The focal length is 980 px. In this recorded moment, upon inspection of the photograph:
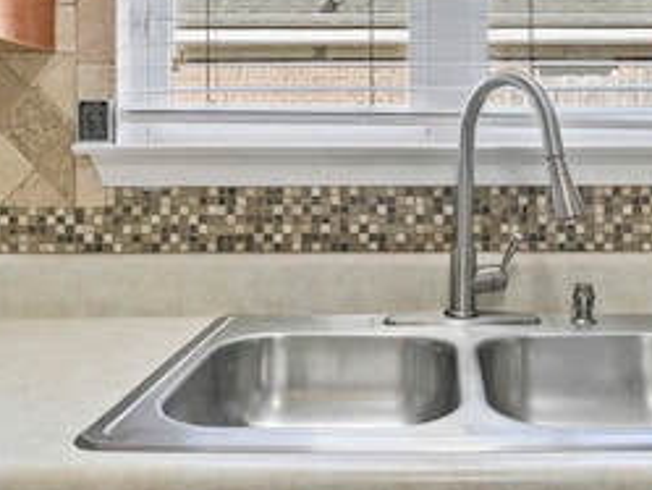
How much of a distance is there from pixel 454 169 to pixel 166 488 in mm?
836

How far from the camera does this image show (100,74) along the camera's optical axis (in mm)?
1722

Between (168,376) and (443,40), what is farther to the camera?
(443,40)

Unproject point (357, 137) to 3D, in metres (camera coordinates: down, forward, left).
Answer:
(-0.19, 1.72, -0.06)

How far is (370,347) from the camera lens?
1.58m

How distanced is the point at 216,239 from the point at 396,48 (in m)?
0.46

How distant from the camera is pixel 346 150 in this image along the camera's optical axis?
5.41 ft

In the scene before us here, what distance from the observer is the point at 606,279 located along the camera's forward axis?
5.37 ft

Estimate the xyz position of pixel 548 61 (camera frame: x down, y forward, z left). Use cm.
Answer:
(-33, 169, -40)

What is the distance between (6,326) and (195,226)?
34cm

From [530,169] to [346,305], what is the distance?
0.39m

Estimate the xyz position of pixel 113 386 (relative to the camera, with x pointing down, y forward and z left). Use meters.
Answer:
(0.18, 1.31, 0.26)

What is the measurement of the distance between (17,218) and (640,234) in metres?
1.07

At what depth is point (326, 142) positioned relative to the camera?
67.0 inches

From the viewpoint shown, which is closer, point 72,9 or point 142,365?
point 142,365

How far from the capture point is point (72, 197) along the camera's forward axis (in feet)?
5.71

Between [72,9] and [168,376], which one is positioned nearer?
[168,376]

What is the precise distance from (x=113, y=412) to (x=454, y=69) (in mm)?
863

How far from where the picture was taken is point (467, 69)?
5.58ft

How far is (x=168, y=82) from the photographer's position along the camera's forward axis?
5.81 feet

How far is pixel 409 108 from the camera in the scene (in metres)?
1.72
